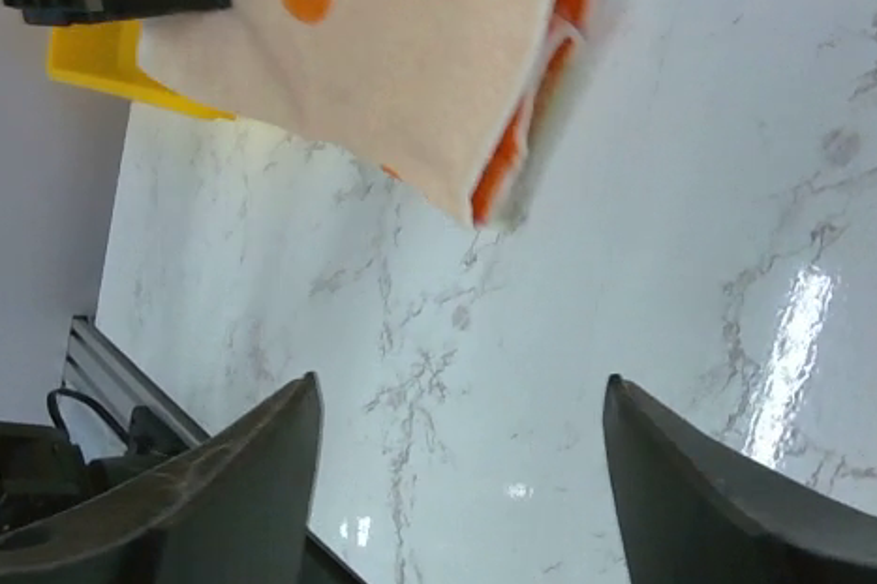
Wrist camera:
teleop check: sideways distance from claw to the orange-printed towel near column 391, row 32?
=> Should be 4 cm left.
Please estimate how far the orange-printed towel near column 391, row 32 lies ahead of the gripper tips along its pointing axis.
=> Looks like 27 cm.
